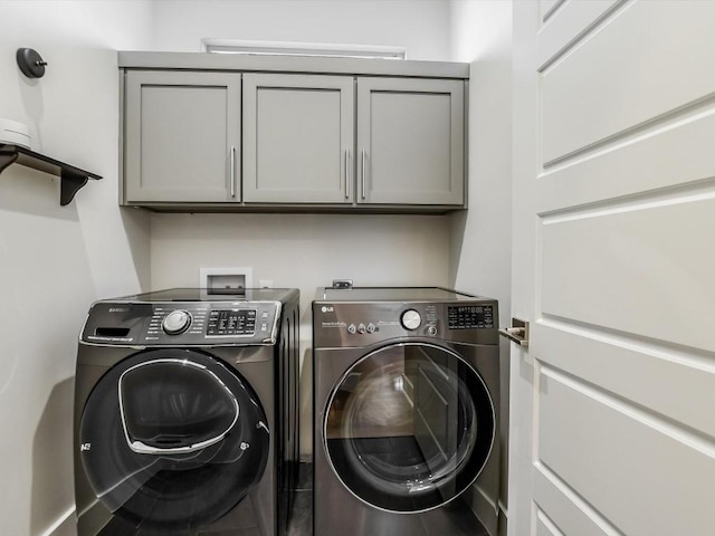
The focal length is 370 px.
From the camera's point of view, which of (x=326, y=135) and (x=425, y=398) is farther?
(x=326, y=135)

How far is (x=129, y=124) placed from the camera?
1730 mm

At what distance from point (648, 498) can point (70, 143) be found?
2024 millimetres

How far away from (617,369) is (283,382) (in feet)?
3.57

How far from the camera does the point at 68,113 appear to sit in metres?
1.40

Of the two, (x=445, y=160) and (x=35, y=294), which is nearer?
(x=35, y=294)

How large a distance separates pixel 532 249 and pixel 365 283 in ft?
3.98

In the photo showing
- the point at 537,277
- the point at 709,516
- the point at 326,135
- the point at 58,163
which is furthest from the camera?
the point at 326,135

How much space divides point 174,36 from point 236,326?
1.84 meters

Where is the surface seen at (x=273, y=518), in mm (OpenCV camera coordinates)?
(-289, 860, 1253)

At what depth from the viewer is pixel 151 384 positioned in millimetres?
1242

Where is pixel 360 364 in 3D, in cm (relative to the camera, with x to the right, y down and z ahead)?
(1, 36, 136)

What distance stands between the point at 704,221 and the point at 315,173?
4.89ft

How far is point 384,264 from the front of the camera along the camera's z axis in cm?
218

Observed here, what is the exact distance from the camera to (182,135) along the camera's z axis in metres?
1.75

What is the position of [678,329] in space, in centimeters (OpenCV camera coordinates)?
(54, 10, 61)

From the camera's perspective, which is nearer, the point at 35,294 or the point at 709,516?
the point at 709,516

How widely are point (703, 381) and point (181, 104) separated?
2.04 m

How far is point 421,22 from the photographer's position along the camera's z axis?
2162mm

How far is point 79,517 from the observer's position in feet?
4.06

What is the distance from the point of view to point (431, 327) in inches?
54.4

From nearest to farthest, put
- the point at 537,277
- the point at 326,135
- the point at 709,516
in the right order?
the point at 709,516 → the point at 537,277 → the point at 326,135

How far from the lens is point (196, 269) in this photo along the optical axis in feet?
6.91
